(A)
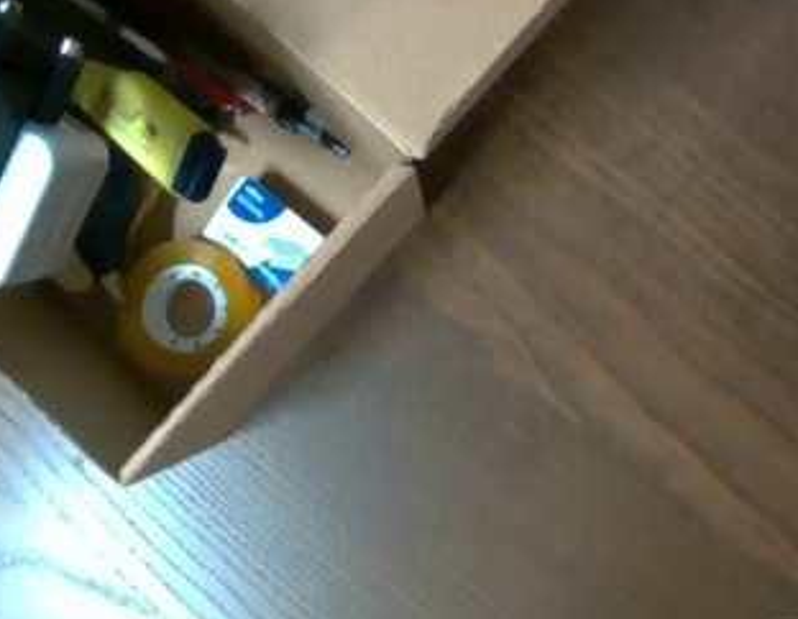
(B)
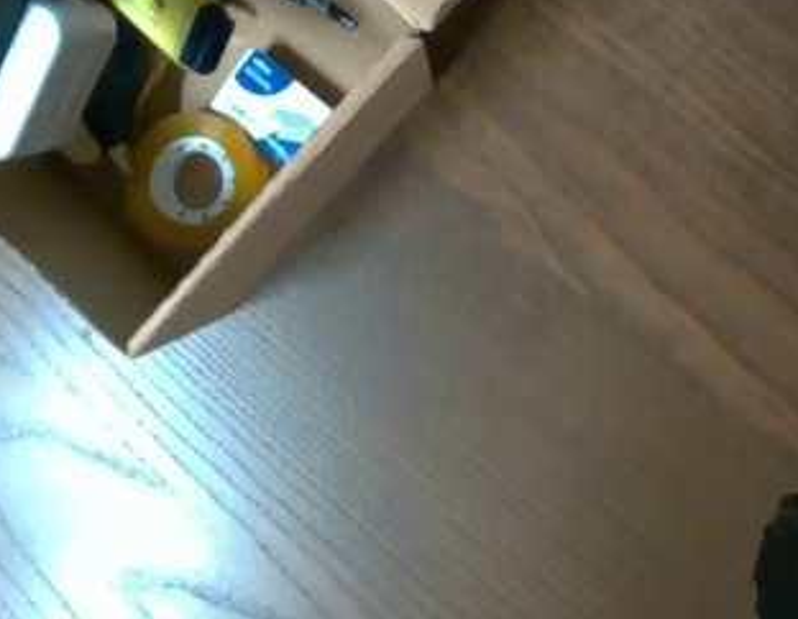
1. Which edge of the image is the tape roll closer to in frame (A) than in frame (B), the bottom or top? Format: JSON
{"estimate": "bottom"}
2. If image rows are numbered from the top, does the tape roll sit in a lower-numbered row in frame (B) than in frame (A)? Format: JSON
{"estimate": "yes"}
